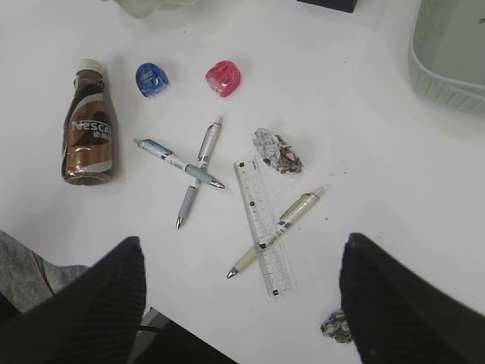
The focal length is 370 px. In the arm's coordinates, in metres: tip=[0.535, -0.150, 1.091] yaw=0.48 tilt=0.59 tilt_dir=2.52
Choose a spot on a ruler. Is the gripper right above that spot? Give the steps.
Ruler: at (261, 224)
Spot straight below the gripper: (315, 214)
Offset right in the image ~ -0.061 m
Offset up in the image ~ -0.011 m
Image right, in the arm's axes = (cos(yaw), sin(yaw)) = (cos(0.48), sin(0.48)) = (0.887, 0.462)
Image up, in the arm's axes = (-sin(yaw), cos(yaw)) = (-0.462, 0.887)
Move = offset right * image right + offset up * image up = -0.061 * (0.887, 0.462) + (-0.011) * (-0.462, 0.887) = (-0.049, -0.038) m
Goal = tip + move = (0.535, -0.150) + (-0.049, -0.038) = (0.486, -0.188) m
Length of the move = sqrt((-0.049)**2 + (-0.038)**2) = 0.062 m
Lined up (within 0.02 m)? 0.062 >= 0.02, so no
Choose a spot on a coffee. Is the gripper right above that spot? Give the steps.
Coffee: at (88, 131)
Spot straight below the gripper: (315, 214)
Offset right in the image ~ -0.270 m
Offset up in the image ~ 0.102 m
Image right, in the arm's axes = (cos(yaw), sin(yaw)) = (cos(0.48), sin(0.48)) = (0.887, 0.462)
Image up, in the arm's axes = (-sin(yaw), cos(yaw)) = (-0.462, 0.887)
Move = offset right * image right + offset up * image up = -0.270 * (0.887, 0.462) + 0.102 * (-0.462, 0.887) = (-0.287, -0.034) m
Goal = tip + move = (0.535, -0.150) + (-0.287, -0.034) = (0.248, -0.184) m
Length of the move = sqrt((-0.287)**2 + (-0.034)**2) = 0.289 m
Lined up (within 0.02 m)? 0.289 >= 0.02, so no
